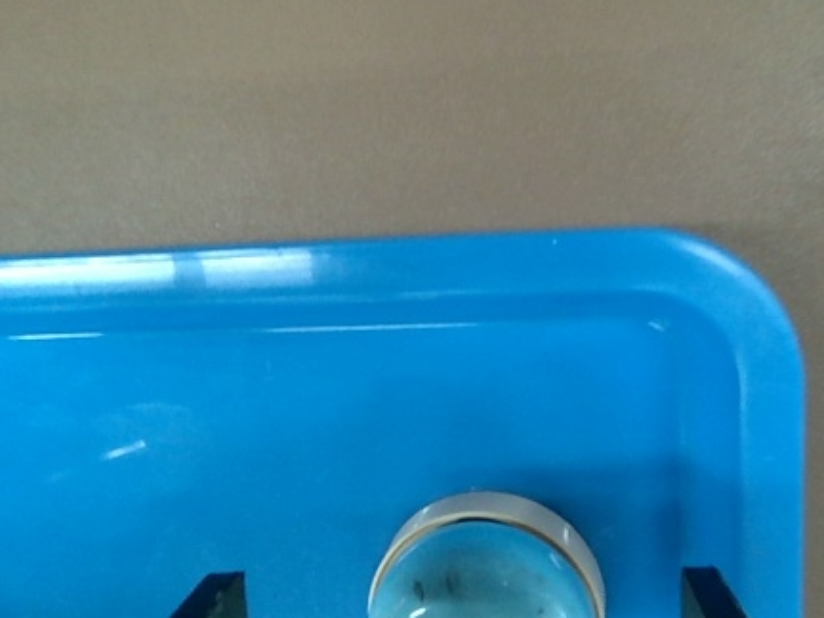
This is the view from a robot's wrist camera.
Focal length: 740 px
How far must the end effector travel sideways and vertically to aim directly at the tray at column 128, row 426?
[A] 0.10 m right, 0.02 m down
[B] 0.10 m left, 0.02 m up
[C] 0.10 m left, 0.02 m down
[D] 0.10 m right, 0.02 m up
B
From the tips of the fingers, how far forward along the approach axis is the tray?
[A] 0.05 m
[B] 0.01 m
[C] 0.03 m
A
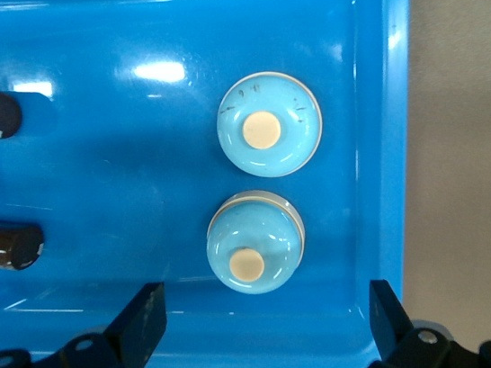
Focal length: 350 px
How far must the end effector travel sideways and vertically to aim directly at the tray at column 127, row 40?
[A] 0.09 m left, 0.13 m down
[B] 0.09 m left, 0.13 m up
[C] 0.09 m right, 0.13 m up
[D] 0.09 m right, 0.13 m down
B
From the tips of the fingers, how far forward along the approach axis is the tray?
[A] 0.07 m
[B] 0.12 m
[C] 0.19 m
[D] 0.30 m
A
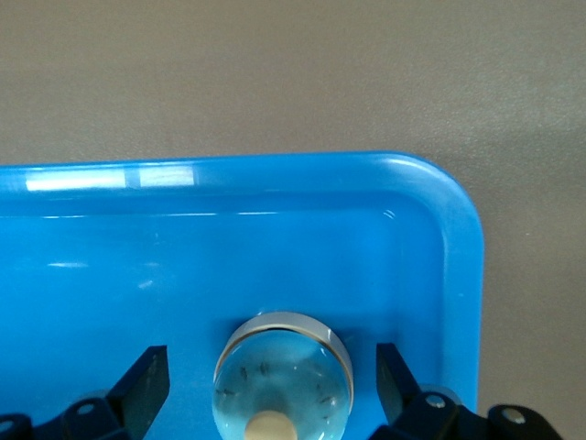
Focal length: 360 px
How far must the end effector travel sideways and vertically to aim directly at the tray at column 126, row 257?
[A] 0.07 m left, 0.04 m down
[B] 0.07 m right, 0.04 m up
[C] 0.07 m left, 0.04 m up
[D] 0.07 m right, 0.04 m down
C
